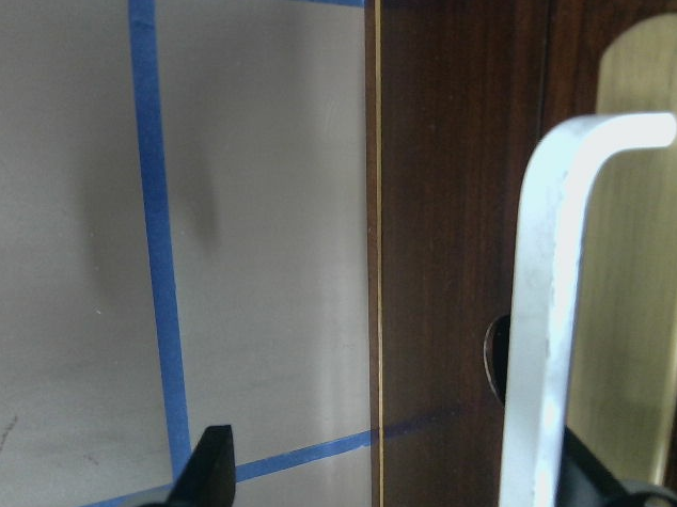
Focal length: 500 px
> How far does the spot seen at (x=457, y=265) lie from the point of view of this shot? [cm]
~19.7 centimeters.
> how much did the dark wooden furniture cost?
i can't tell its price from a photo.
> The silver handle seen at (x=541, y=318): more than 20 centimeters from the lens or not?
No.
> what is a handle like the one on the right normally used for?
it's normally used to grip and pull something open or closed.
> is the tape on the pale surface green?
no, the tape is blue.
